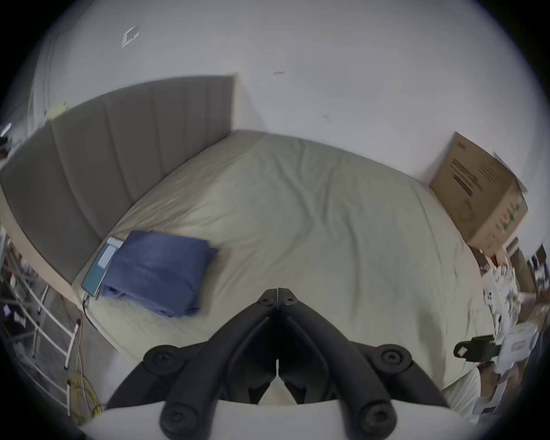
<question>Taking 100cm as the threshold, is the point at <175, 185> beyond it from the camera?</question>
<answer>no</answer>
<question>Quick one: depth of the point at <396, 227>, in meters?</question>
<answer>0.47m</answer>
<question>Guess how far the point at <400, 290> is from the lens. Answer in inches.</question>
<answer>12in</answer>
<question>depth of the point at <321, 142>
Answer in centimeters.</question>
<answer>96cm</answer>
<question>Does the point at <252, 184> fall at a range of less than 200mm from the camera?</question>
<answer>no</answer>
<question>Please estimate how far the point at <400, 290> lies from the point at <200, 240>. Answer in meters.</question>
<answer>0.48m</answer>
